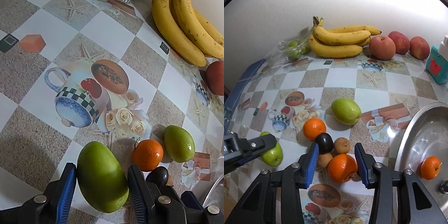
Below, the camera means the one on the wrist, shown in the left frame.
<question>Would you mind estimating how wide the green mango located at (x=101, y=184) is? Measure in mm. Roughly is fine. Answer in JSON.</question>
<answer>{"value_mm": 34}</answer>
